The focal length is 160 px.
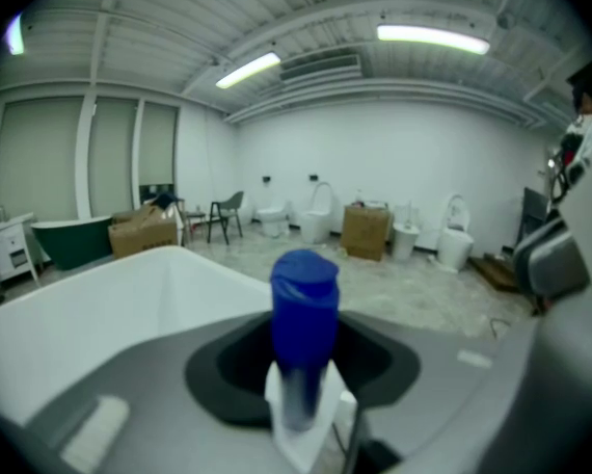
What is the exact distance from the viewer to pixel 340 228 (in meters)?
2.718

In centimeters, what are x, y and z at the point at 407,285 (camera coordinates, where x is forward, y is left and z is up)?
(128.5, -107.1, -47.3)

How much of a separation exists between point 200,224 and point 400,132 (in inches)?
156.88

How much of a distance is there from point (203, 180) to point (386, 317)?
12.533 ft

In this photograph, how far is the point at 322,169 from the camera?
2.613 metres

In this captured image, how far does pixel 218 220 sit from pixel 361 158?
10.120 feet

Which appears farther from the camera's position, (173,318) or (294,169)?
(294,169)

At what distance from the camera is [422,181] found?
187.5 centimetres

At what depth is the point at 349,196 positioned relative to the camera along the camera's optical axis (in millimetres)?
2501

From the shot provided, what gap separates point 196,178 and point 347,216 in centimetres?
309.7

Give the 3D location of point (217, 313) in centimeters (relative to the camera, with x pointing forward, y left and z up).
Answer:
(40.5, 22.7, -22.2)

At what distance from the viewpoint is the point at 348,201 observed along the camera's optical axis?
2529mm

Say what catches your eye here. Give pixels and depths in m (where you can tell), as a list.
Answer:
- blue-capped bottle [304, 303]: 0.068 m
- bathtub [123, 289]

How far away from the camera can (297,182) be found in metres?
2.914

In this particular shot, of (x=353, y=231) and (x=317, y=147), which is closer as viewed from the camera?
(x=353, y=231)

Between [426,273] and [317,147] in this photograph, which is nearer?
[426,273]

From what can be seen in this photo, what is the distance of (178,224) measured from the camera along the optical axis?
5.169ft

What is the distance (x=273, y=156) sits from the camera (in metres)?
3.042
